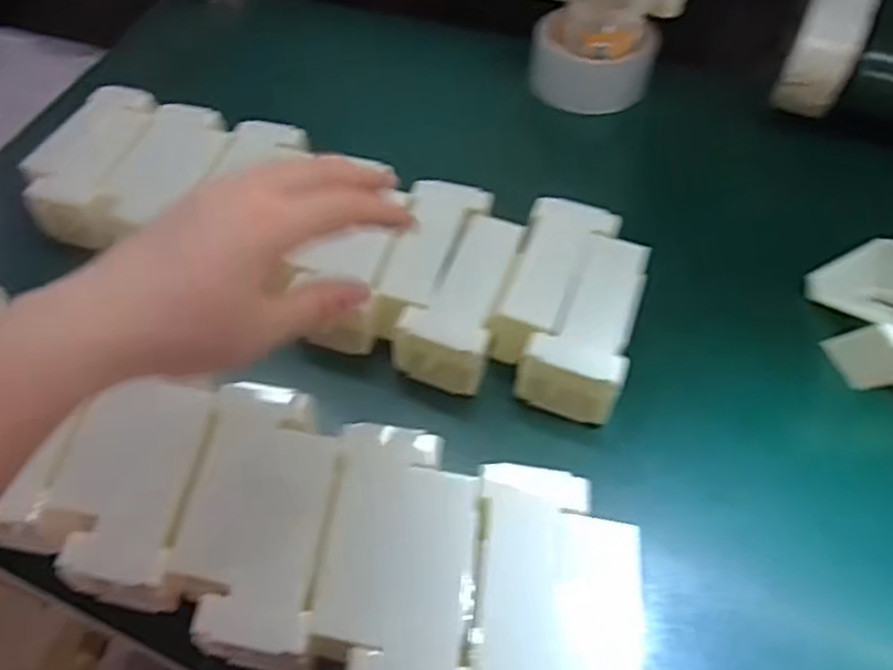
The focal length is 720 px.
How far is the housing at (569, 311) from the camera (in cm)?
45.5
